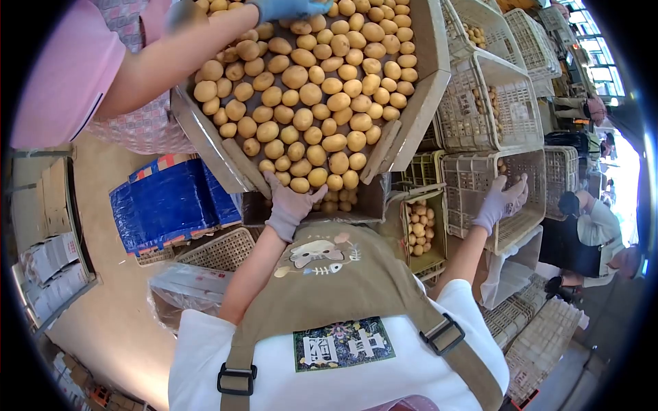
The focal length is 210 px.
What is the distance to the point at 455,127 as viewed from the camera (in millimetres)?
704

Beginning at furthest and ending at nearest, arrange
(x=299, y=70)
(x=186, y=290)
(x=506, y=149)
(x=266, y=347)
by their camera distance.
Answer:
(x=186, y=290) → (x=506, y=149) → (x=299, y=70) → (x=266, y=347)

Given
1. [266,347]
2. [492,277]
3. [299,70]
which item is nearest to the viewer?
[266,347]

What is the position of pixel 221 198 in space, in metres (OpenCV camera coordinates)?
(-0.451, -0.031, 0.800)

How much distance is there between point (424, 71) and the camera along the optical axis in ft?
1.289

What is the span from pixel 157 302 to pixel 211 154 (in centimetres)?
88.8

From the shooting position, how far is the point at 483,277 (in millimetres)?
658

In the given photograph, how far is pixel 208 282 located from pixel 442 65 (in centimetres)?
117.4

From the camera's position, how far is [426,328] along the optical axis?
185mm

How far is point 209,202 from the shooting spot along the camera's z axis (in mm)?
852

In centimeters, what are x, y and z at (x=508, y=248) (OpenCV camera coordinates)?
(67.9, 16.4, 58.3)

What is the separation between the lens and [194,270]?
0.896 meters

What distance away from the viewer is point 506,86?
729mm

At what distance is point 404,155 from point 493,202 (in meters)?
0.211

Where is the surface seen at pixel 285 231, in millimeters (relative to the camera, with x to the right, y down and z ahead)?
(-87, 52, 409)

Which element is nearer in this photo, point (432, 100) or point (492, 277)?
point (432, 100)

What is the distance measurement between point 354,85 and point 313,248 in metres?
0.340

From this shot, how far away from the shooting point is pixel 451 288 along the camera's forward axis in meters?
0.292

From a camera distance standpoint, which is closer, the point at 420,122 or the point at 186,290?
the point at 420,122

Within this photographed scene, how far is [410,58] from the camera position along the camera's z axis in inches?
15.51

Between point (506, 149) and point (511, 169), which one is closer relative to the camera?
point (506, 149)

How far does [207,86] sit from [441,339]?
0.529 m

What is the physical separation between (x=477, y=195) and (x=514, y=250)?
0.297m
